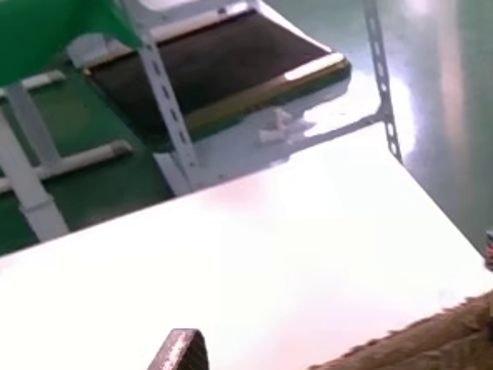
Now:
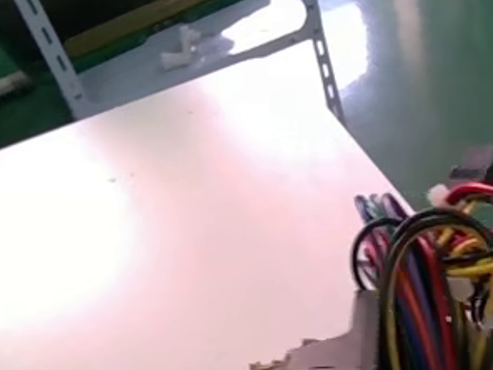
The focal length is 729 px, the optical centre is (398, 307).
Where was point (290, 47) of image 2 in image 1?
[365, 128]
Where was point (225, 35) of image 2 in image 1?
[307, 116]
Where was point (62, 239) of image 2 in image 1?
[217, 269]
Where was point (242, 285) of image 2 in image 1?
[356, 305]
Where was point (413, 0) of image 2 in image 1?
[466, 86]
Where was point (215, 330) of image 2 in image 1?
[338, 336]
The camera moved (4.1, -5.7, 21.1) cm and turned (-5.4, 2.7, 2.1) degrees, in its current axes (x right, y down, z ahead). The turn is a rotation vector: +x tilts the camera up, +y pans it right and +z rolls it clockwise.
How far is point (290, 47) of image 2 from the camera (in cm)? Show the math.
Match in image 1: (365, 128)
Lens distortion: small
Without the rotation = (365, 128) rotated by (5.4, -2.7, -2.1) degrees = (321, 54)
Parallax in x = 321 - 290 = 31 px
Pixels from centre = 321 - 398 = -77 px
Depth = (focal length * move right - pixels from centre * move ahead) / parallax = (729 * 4.1 - (-77) * 21.1) / 31 = (2988.9 - (-1624.7)) / 31 = 4613.6 / 31 = 148.8 cm
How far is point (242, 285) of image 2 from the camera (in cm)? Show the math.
Match in image 1: (356, 305)
Lens distortion: small
Without the rotation = (356, 305) rotated by (5.4, -2.7, -2.1) degrees = (320, 238)
Parallax in x = 320 - 242 = 78 px
Pixels from centre = 320 - 398 = -78 px
Depth = (focal length * move right - pixels from centre * move ahead) / parallax = (729 * 4.1 - (-78) * 21.1) / 78 = (2988.9 - (-1645.8)) / 78 = 4634.7 / 78 = 59.4 cm
